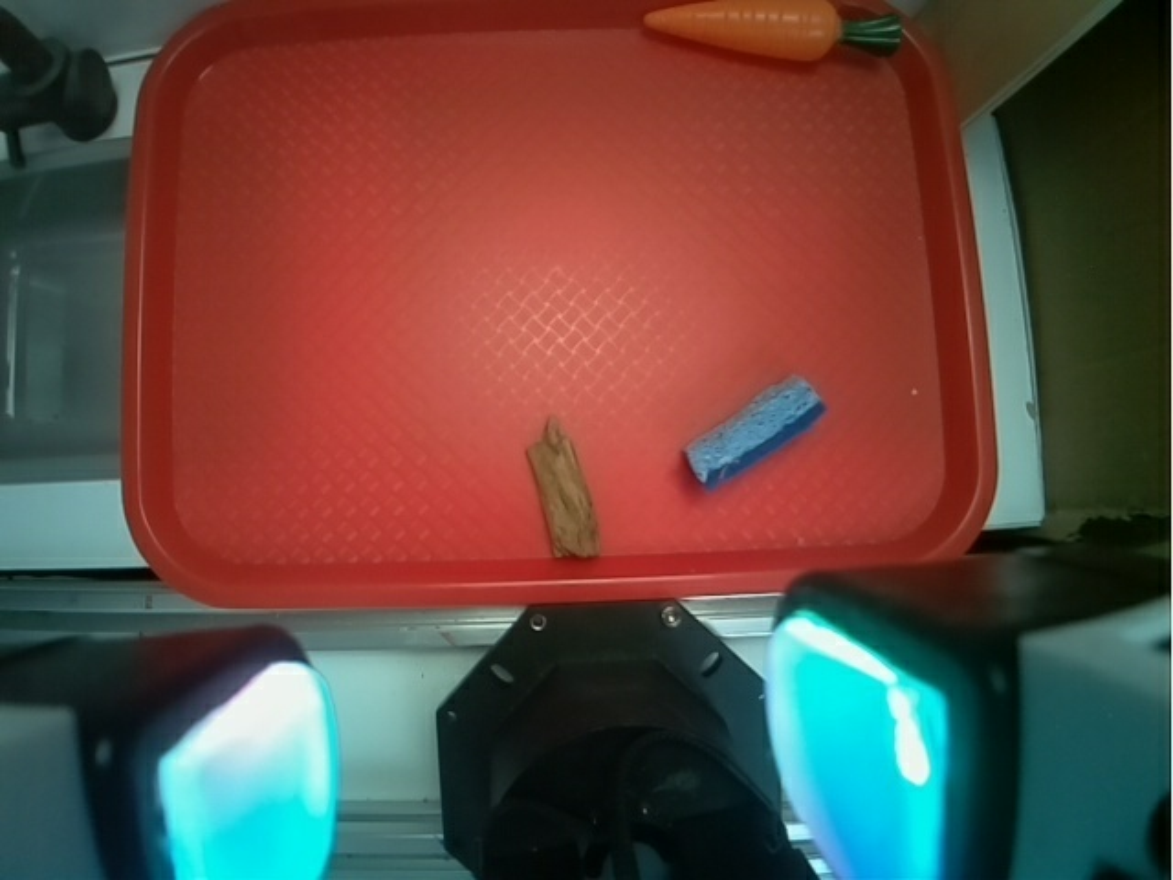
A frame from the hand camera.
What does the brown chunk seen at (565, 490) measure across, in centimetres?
around 2.4 cm
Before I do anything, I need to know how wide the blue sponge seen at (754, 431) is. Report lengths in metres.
around 0.024 m
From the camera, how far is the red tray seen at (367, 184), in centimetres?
around 29.3 cm
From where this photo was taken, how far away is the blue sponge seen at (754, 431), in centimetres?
around 27.3 cm
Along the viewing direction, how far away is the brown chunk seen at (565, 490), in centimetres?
around 28.0 cm
